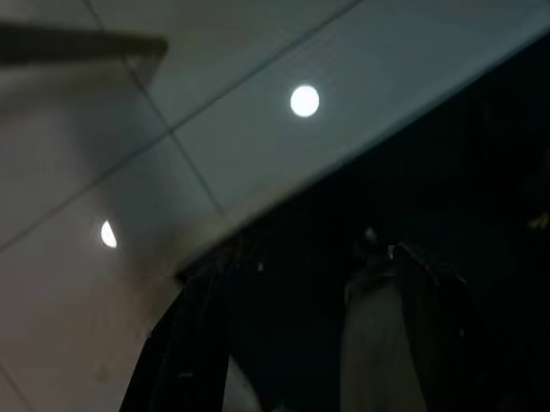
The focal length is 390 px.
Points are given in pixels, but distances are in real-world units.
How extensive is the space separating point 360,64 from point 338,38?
49 mm

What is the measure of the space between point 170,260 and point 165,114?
242 millimetres

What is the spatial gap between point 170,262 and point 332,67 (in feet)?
1.34

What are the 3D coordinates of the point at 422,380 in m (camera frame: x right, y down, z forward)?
(0.034, 0.041, 0.092)

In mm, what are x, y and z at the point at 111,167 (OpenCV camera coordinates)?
(-269, -63, 645)

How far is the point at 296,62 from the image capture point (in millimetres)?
587

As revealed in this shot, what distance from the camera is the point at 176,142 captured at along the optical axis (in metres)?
0.63

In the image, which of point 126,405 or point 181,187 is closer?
point 126,405

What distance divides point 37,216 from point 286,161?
44.1cm

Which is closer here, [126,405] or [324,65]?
[126,405]

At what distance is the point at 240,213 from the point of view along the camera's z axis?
63.9 centimetres

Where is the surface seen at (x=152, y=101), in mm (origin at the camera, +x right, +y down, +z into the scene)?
(-192, -164, 615)

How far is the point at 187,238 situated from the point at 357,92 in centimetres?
35.7

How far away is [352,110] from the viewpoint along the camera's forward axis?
0.59 meters

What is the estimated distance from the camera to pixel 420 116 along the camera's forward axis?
0.58 meters

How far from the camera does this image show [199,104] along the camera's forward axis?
0.61 metres

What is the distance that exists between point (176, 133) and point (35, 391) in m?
0.59

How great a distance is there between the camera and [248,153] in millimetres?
620

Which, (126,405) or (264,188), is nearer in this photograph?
(126,405)

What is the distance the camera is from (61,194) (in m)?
0.66

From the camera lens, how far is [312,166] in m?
0.61
